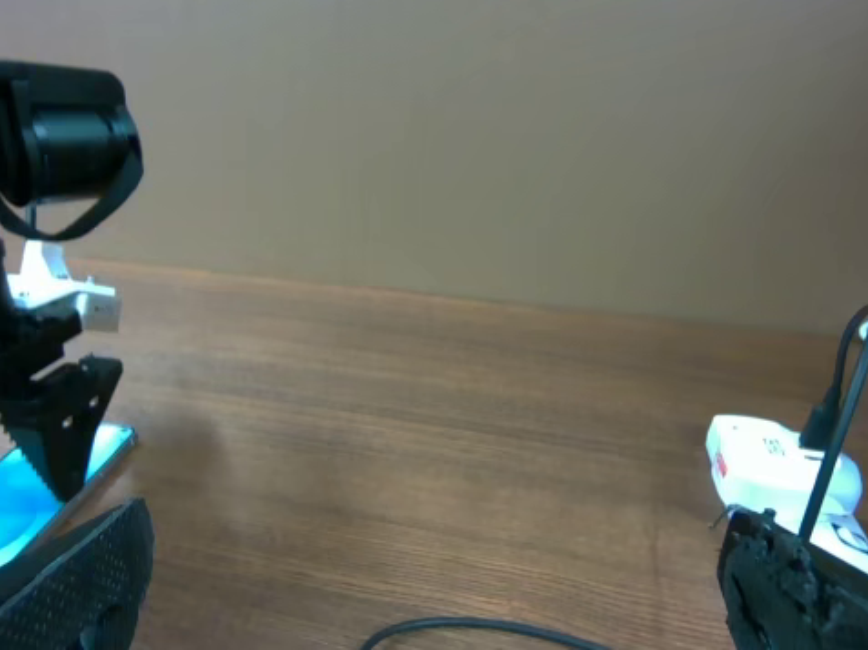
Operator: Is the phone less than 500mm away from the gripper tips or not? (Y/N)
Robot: Y
